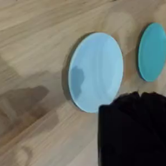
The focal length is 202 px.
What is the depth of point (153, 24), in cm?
38.6
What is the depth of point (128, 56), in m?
0.35
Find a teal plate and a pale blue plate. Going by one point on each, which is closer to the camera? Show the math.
Teal plate: at (152, 52), depth ≈ 40.5 cm
Pale blue plate: at (95, 71), depth ≈ 29.1 cm
Depths: 29.1 < 40.5
Closer: pale blue plate
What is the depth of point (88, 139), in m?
0.31
